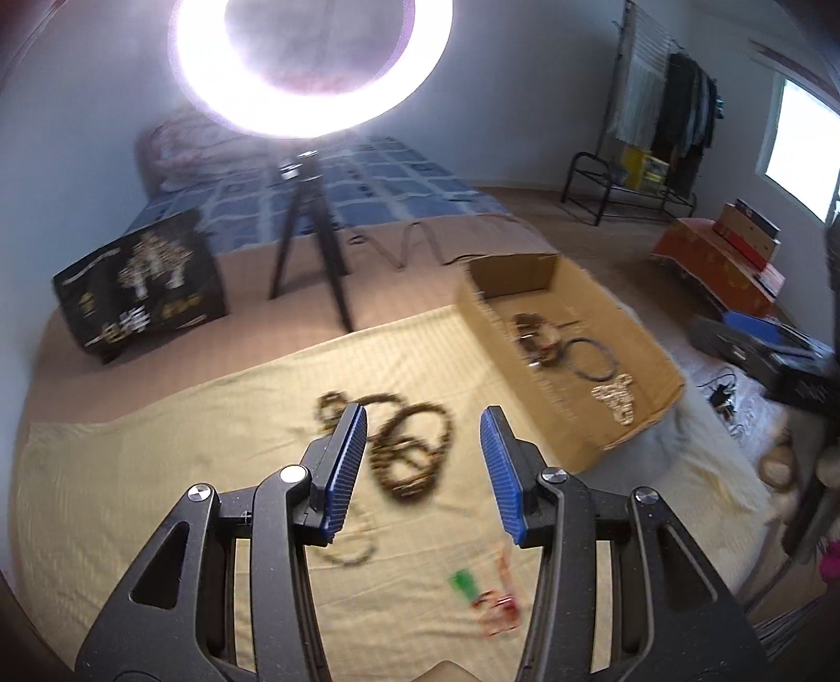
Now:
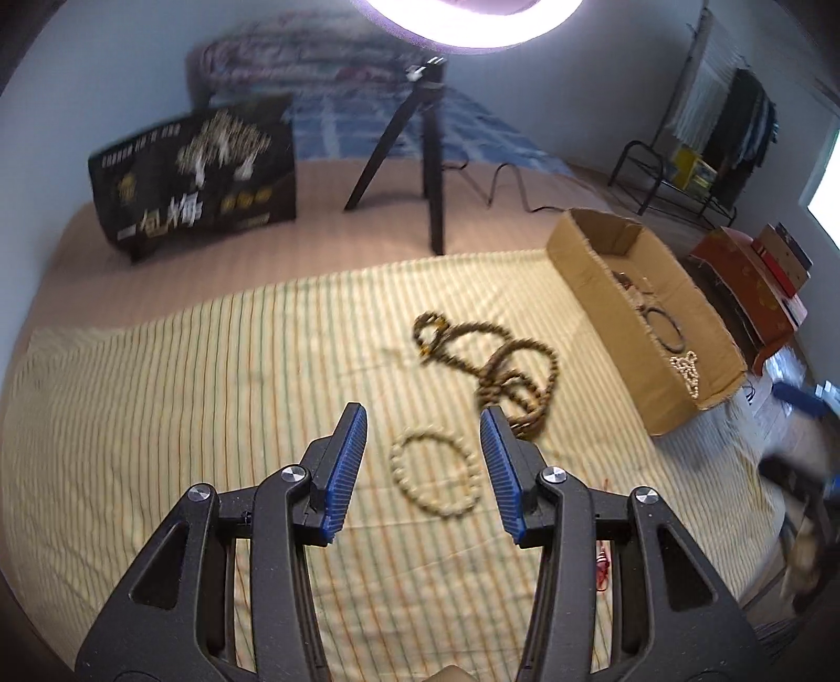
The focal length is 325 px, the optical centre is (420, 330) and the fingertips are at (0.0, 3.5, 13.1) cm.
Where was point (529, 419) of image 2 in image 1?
[419, 478]
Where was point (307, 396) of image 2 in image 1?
[237, 472]
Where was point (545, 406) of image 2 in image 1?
[435, 465]
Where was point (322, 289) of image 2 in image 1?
[244, 381]
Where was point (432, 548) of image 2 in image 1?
[337, 589]
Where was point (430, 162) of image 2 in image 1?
[327, 247]
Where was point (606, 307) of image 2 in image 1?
[506, 357]
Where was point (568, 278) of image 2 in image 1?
[475, 330]
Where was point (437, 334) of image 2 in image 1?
[335, 411]
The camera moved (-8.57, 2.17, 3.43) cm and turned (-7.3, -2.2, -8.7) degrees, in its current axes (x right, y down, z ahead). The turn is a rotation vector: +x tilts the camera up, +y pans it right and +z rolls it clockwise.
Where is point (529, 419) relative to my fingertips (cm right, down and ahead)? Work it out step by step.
Match in image 1: (419, 478)
Lens distortion: too large to triangulate
Depth by eye: about 20.6 cm
Right of the camera: about 7.4 cm
Down from the camera: about 6.0 cm
From the fingertips = (right, down, depth) - fingertips = (7.4, 6.0, 20.6) - (0.0, 3.5, 13.1) = (7.4, 2.5, 7.5) cm
Between the fingers? no
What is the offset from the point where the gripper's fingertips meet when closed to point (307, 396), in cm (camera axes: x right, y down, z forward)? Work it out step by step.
Match in image 1: (237, 472)
Lens distortion: too large to triangulate
Depth by eye: about 20.9 cm
Right of the camera: about -7.7 cm
Down from the camera: about 4.5 cm
From the fingertips = (right, down, depth) - fingertips = (-7.7, 4.5, 20.9) - (0.0, 3.5, 13.1) = (-7.7, 1.0, 7.8) cm
Between the fingers? no
